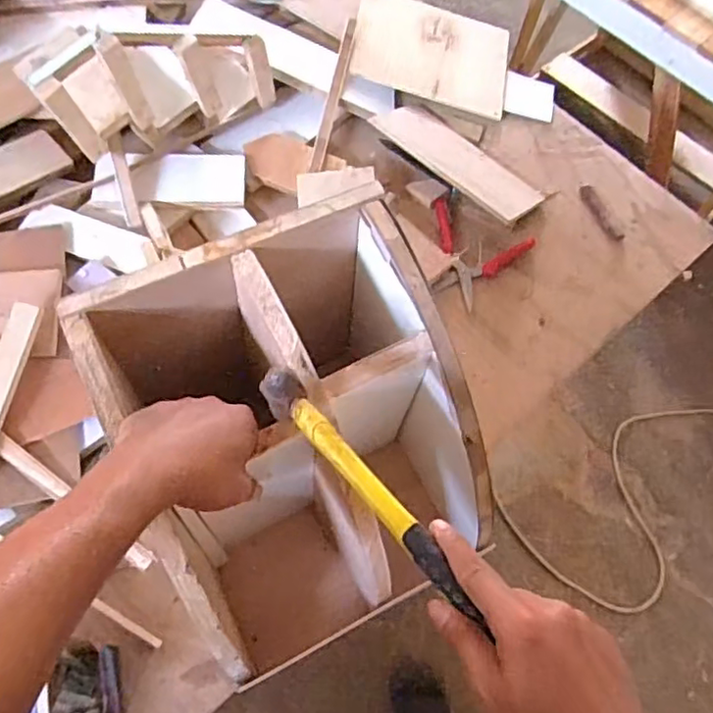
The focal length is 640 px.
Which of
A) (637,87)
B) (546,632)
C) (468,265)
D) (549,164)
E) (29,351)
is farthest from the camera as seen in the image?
(637,87)

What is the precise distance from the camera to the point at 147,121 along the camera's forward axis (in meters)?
0.810

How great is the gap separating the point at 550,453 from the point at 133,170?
3.974ft

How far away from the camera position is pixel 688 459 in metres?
1.648

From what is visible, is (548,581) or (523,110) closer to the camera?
(523,110)

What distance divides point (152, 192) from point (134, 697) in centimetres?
61.8

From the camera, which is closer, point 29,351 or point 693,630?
point 29,351

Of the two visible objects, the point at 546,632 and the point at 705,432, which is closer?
the point at 546,632

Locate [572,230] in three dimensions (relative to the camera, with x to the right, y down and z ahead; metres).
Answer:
(0.328, -0.191, 0.963)

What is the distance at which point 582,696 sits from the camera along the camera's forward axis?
33.9cm

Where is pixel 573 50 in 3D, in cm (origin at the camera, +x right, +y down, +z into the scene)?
(73.5, -103.7, 214.5)

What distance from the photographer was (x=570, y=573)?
152.6 centimetres

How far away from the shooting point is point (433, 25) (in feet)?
3.606

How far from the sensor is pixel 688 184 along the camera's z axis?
5.737ft

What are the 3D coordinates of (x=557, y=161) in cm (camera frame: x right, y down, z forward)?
(32.3, -31.4, 101.9)

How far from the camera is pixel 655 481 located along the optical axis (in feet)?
5.348

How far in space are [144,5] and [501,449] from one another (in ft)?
3.982

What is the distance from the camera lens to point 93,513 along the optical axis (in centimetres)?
36.9

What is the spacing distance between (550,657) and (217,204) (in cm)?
73.8

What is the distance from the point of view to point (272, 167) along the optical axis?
92.9cm

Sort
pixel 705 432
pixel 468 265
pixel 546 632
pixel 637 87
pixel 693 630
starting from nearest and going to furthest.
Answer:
1. pixel 546 632
2. pixel 468 265
3. pixel 693 630
4. pixel 705 432
5. pixel 637 87

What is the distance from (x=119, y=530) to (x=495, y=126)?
89.7cm

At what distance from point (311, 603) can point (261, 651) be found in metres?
0.070
